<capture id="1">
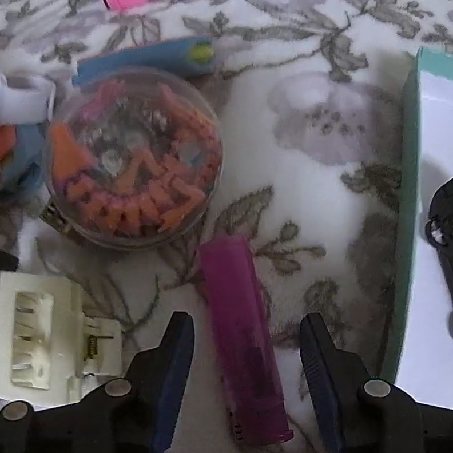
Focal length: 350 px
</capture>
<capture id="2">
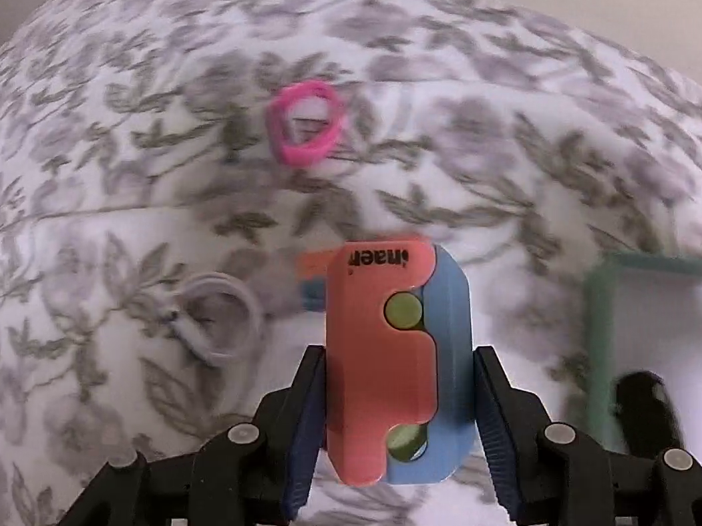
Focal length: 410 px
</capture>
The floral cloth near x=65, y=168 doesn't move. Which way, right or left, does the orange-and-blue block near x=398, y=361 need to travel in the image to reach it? Left
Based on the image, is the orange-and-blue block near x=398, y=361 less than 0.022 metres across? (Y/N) N
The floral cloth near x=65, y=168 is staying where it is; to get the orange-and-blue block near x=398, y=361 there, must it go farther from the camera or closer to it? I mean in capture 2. Farther
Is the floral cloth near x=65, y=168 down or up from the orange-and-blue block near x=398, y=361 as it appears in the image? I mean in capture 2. Up
